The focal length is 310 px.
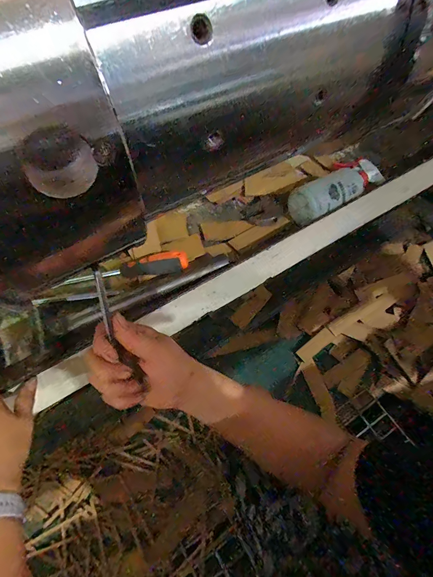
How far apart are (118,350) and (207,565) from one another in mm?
637

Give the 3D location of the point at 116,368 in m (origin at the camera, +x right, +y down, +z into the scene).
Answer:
(-0.092, 0.074, 0.288)

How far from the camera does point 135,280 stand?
49.9 centimetres

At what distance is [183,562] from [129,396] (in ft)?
1.936

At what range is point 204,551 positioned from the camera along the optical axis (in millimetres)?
662

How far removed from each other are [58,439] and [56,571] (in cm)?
25.2

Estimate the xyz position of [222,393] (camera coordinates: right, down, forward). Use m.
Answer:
(0.007, 0.114, 0.340)

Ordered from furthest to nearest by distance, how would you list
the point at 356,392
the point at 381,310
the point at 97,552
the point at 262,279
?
the point at 381,310
the point at 356,392
the point at 97,552
the point at 262,279

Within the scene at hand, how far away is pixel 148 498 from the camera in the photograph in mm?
715

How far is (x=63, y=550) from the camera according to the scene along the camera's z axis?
0.660 meters

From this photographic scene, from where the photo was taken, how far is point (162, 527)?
0.688m

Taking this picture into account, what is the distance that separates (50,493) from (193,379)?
643 millimetres

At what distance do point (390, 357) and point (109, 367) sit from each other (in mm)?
795

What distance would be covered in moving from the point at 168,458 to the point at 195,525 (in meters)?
0.147

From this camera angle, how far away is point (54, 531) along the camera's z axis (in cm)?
67.5

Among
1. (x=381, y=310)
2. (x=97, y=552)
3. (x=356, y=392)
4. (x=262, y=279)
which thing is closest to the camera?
(x=262, y=279)

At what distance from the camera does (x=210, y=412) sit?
343 millimetres

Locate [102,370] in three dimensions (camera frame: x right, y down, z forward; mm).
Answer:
(-106, 76, 288)

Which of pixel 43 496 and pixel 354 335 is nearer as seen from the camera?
pixel 43 496

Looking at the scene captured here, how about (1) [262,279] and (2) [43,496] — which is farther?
(2) [43,496]

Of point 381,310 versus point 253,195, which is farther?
point 381,310

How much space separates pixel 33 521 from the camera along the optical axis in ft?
2.247

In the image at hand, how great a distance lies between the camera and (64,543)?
66.6 cm
